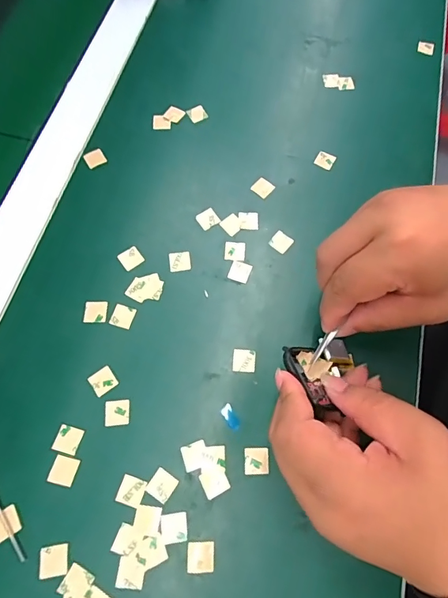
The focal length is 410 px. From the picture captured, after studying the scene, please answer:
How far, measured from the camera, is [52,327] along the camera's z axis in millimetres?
306

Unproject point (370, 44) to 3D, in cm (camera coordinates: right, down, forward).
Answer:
(14.6, -25.5, 38.4)

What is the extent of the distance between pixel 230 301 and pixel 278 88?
215mm

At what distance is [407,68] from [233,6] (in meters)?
0.19

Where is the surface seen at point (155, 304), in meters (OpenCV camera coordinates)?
(-0.049, 0.003, 0.310)

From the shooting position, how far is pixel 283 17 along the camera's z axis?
0.40 metres

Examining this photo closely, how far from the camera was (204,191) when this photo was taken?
33.8 cm

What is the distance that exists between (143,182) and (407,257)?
0.751 feet

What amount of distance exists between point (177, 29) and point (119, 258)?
0.835ft

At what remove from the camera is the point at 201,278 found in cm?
31.5

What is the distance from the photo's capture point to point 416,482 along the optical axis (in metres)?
0.20

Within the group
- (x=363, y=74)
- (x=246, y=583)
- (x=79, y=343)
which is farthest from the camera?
(x=363, y=74)

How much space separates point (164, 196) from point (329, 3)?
27.9 cm

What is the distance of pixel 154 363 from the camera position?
11.70 inches

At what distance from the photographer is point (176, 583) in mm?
258

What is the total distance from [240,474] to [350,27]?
41.8cm

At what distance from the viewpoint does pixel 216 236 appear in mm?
326

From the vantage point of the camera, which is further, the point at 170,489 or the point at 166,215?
the point at 166,215

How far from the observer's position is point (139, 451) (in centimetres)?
28.1

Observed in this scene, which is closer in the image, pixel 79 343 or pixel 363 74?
pixel 79 343

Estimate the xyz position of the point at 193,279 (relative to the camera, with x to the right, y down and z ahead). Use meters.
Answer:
(-0.022, -0.015, 0.315)

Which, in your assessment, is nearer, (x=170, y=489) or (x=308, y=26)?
(x=170, y=489)

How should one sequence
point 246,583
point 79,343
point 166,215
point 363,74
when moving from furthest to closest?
1. point 363,74
2. point 166,215
3. point 79,343
4. point 246,583
